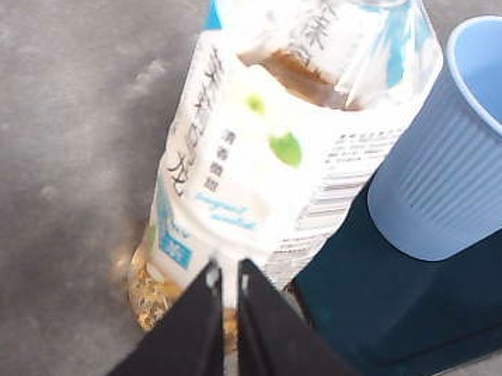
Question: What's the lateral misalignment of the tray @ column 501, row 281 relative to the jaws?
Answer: From here, 141 millimetres right.

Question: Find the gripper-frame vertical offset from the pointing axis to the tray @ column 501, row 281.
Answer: The gripper should go 123 millimetres down.

